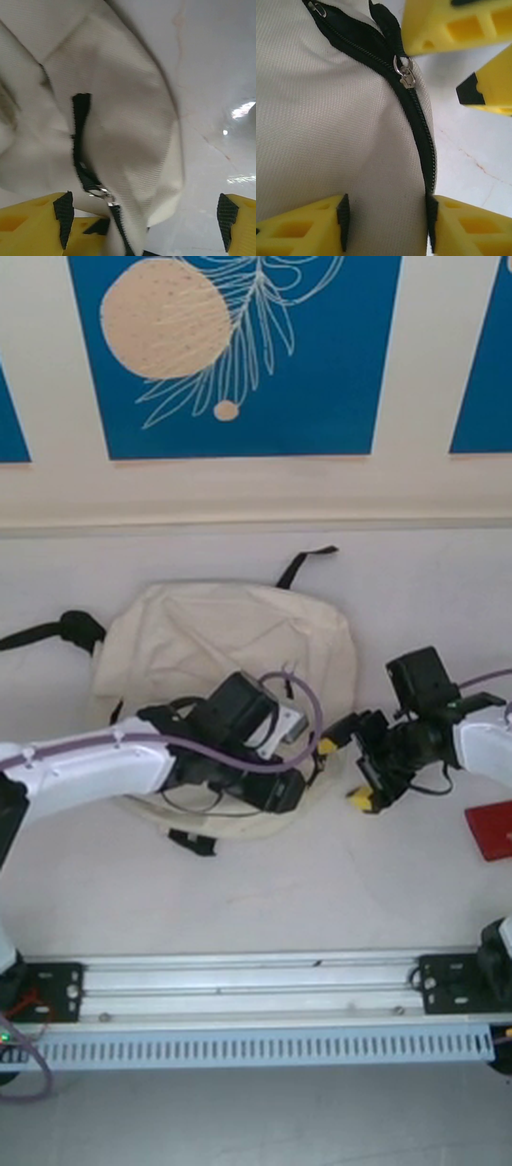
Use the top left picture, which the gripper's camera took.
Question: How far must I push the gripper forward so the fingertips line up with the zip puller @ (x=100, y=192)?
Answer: About 7 millimetres.

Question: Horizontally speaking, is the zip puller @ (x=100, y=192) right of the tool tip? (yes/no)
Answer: No.

